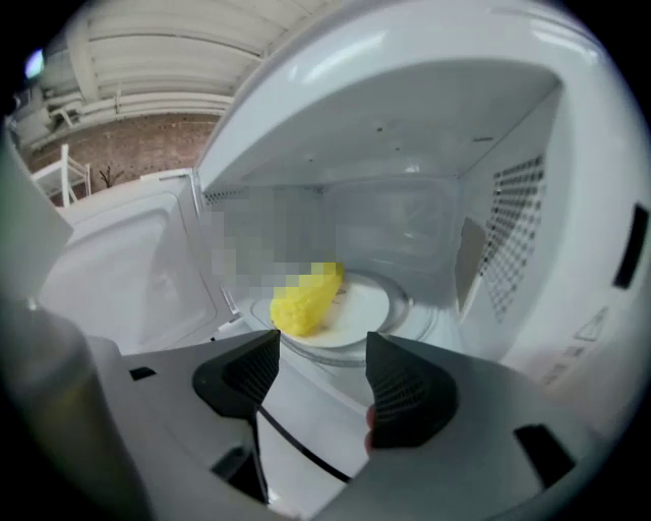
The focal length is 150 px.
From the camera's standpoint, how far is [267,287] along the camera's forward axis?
28.2 centimetres

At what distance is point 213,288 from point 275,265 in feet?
0.406

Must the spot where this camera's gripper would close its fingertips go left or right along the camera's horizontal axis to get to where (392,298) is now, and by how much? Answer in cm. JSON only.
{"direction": "right", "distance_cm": 11.3}

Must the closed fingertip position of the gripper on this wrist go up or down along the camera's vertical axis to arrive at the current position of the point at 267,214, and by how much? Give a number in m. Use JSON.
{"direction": "up", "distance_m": 0.134}

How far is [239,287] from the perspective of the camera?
24.8cm

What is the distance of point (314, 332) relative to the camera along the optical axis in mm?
185

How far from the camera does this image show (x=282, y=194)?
281 mm

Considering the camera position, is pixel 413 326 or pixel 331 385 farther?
pixel 413 326

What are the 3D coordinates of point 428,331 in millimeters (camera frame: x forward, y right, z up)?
(159, 127, -89)

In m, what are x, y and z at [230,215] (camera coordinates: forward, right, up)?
(0.215, -0.149, 0.068)

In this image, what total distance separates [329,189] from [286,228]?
0.148 m

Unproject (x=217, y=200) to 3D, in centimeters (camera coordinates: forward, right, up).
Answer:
(19.4, -16.1, 8.6)

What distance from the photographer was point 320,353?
0.162 m

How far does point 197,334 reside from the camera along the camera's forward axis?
7.69 inches

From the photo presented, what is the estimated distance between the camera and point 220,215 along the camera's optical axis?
0.663 feet

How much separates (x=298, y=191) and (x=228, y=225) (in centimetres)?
16.0

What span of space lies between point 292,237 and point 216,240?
6.06 inches

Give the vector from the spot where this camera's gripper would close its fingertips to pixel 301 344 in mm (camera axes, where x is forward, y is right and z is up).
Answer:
(65, -22, -51)

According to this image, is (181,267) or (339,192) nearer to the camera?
(181,267)

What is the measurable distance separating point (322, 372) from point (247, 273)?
0.202 meters

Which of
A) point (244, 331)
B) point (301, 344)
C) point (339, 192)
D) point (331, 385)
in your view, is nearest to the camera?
point (331, 385)

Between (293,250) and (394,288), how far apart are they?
8.55 inches

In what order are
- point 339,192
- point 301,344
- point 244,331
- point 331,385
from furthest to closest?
1. point 339,192
2. point 244,331
3. point 301,344
4. point 331,385

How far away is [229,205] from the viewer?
0.209m

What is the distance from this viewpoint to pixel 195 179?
0.162 metres

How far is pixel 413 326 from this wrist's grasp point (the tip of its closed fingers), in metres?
0.143
